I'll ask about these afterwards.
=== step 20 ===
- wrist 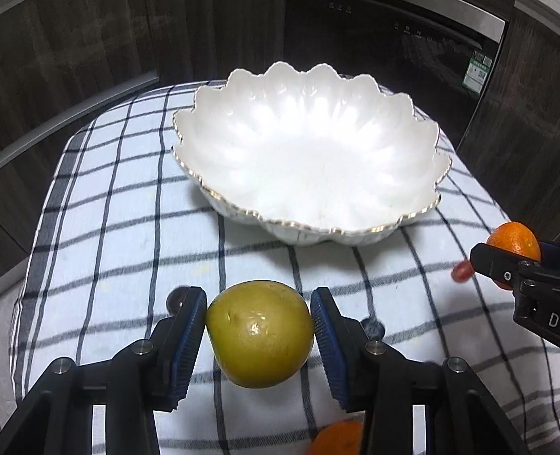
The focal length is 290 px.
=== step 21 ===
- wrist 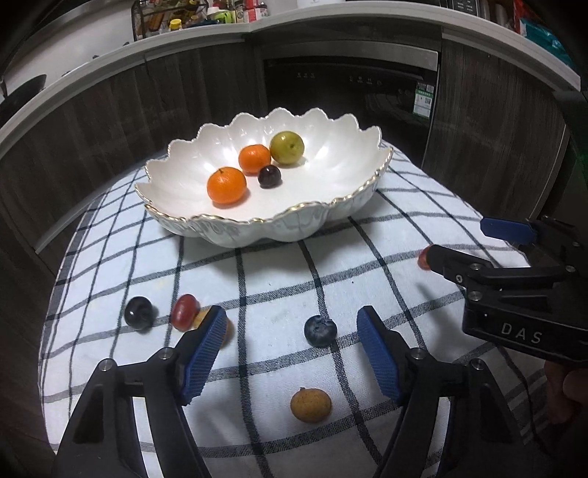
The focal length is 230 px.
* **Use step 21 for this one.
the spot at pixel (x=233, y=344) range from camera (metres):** 0.144
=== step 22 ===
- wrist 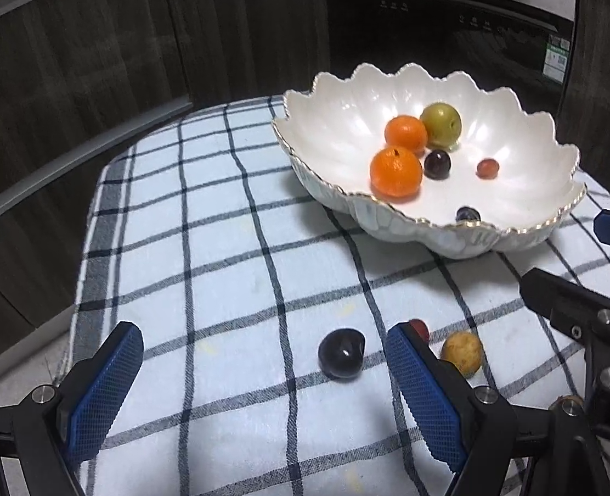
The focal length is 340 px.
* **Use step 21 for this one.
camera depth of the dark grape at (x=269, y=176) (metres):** 0.253
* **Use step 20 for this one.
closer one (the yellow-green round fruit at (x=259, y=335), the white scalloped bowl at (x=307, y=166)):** yellow-green round fruit
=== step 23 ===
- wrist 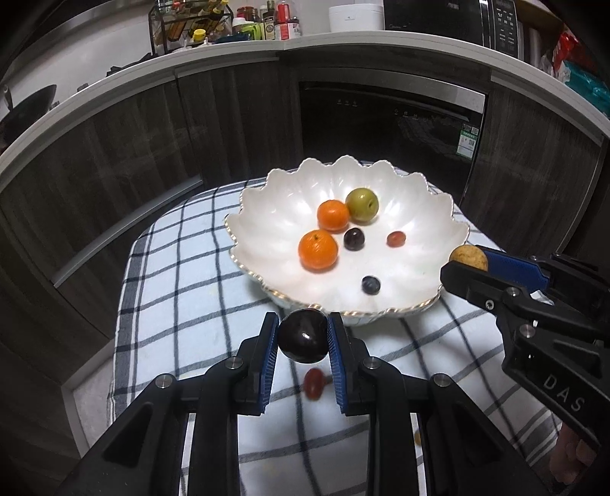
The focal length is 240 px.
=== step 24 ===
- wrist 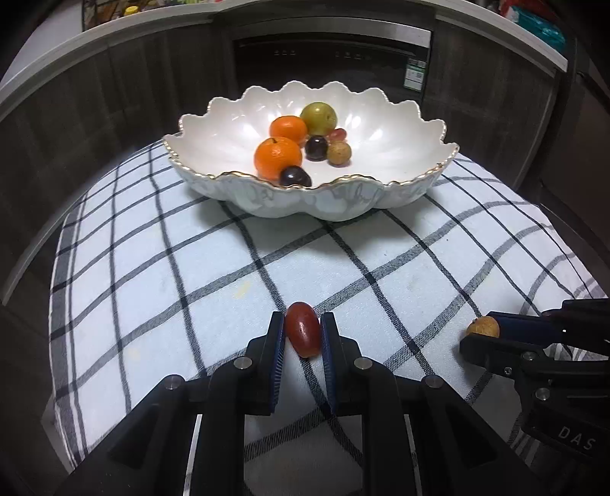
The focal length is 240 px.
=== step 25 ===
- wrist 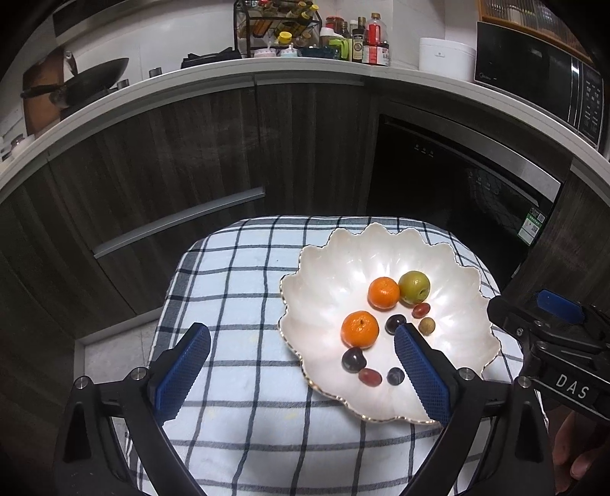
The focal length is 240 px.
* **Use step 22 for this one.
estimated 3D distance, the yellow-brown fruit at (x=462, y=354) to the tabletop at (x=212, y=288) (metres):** 0.167
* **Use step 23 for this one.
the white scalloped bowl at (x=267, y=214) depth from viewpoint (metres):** 0.315
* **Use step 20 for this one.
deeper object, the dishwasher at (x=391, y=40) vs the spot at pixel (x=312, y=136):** dishwasher at (x=391, y=40)
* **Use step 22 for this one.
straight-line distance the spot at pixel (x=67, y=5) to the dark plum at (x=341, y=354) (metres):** 0.642
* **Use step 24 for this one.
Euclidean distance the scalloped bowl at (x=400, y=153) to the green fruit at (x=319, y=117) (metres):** 0.105
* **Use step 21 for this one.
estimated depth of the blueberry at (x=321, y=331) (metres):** 0.135
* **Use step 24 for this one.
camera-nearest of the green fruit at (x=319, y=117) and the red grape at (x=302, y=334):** red grape
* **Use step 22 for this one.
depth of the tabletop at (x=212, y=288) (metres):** 0.228
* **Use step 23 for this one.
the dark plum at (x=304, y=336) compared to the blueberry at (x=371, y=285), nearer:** dark plum
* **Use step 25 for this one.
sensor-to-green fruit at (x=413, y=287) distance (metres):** 0.289
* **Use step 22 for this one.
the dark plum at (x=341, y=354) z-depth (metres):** 0.174
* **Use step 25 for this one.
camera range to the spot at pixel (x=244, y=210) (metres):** 0.703
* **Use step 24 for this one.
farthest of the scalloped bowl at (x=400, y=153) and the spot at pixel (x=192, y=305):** scalloped bowl at (x=400, y=153)
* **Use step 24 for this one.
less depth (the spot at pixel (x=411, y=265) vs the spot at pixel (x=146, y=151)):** spot at pixel (x=411, y=265)
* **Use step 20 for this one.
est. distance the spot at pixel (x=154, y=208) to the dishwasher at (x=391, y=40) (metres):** 0.603
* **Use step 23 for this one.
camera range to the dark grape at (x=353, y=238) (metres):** 0.282
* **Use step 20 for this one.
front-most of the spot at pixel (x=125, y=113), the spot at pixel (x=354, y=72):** spot at pixel (x=125, y=113)
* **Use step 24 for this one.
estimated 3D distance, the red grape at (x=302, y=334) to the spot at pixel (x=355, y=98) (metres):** 0.318
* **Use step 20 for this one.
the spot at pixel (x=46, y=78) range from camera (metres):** 0.397
